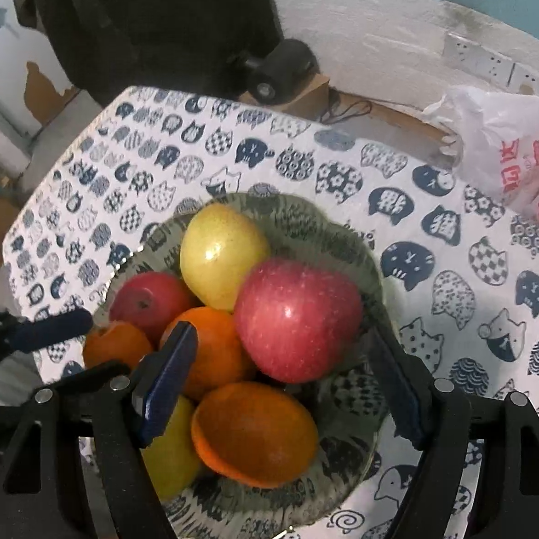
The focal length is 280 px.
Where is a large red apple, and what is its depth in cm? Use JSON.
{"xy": [296, 313], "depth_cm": 11.9}
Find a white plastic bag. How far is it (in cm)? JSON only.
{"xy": [500, 129], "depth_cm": 38.6}
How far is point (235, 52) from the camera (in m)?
0.623
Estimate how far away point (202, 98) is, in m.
0.326
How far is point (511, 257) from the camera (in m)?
0.172
